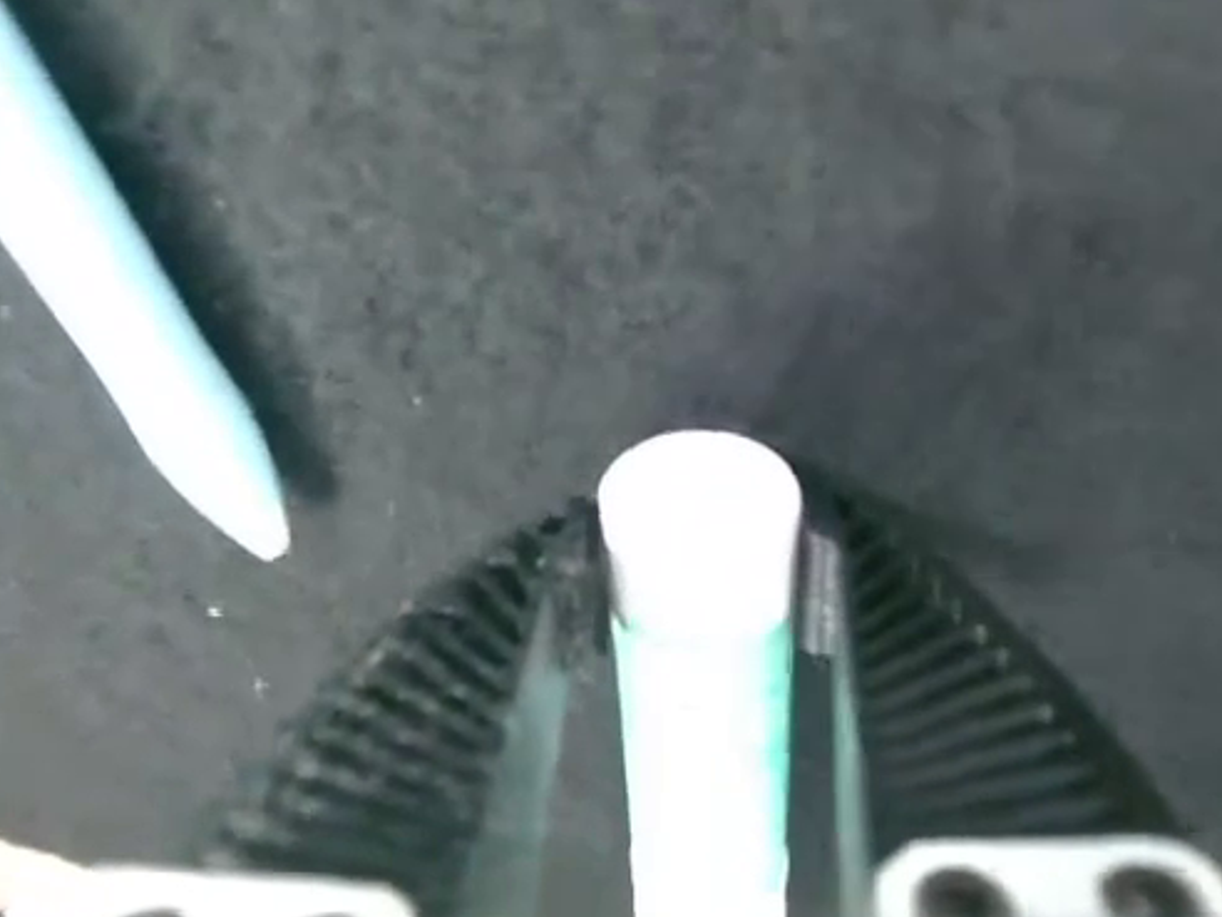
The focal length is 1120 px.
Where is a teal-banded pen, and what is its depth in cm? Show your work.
Position in the image: (701, 756)
Endpoints: (619, 710), (791, 710)
Span in pixels = 791 − 619 = 172 px
Physical span ≈ 2.1 cm
Distance from the camera = focal length × physical span ÷ span in pixels = 1120 × 2.1 ÷ 172 = 13.7 cm
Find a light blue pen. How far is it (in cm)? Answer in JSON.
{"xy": [65, 224], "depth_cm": 12.2}
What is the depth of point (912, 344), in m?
0.115
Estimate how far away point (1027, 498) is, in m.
0.124
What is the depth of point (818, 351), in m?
0.118
